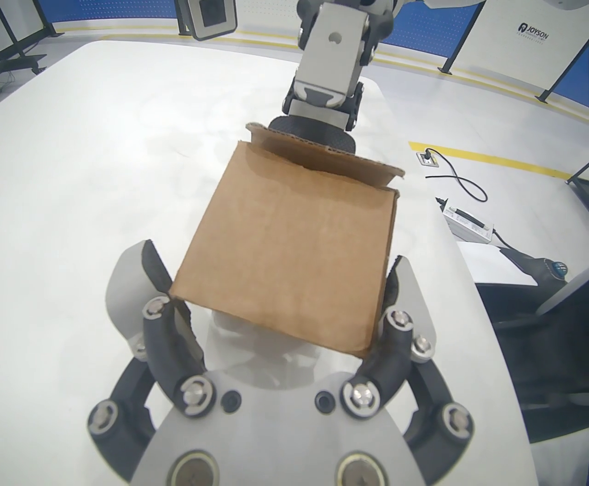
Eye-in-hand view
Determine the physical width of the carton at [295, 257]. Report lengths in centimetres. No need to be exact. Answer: Approx. 9 centimetres.
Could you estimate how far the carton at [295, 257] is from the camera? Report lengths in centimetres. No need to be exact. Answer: Approx. 9 centimetres.
